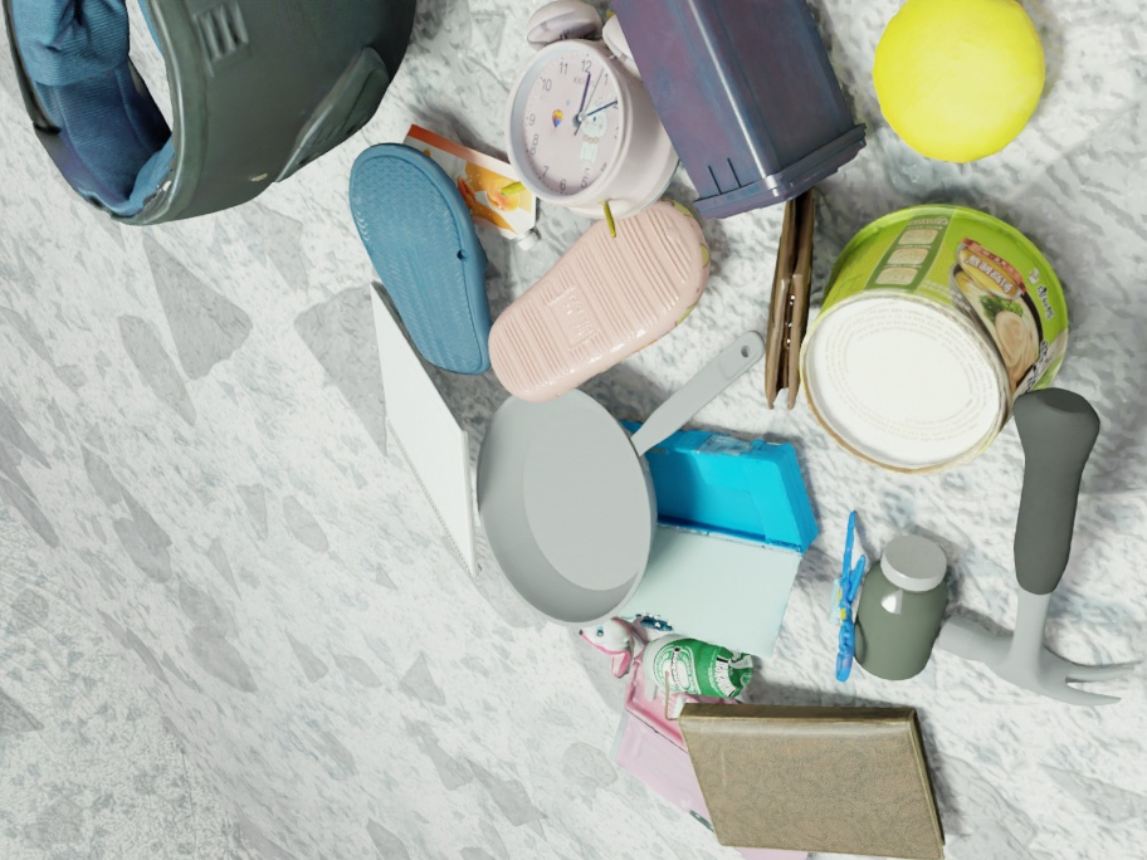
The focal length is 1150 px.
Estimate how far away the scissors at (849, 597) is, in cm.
86.1
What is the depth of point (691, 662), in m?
1.02
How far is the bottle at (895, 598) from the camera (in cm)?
83.5
